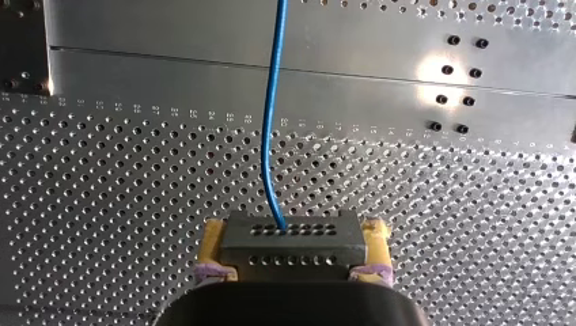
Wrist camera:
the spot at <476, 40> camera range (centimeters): 43
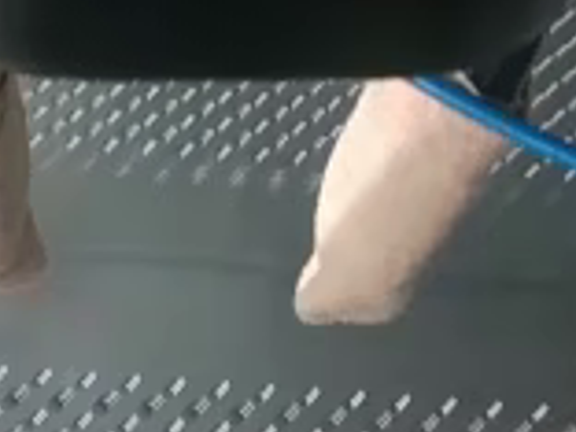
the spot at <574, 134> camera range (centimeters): 64
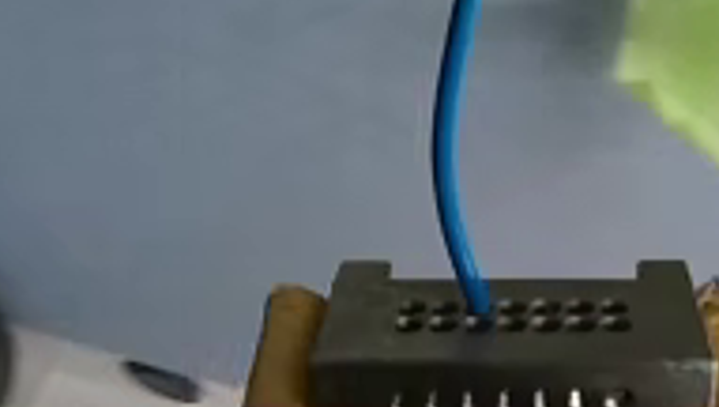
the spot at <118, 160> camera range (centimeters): 76
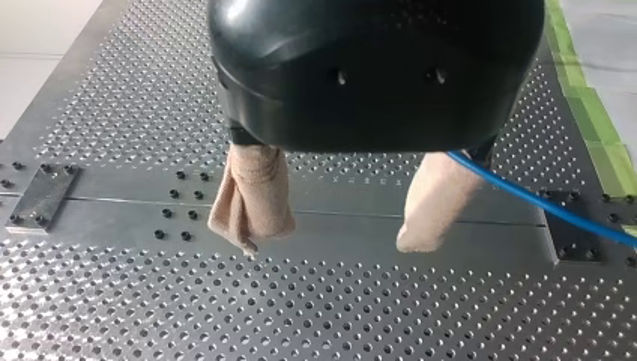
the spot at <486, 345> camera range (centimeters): 45
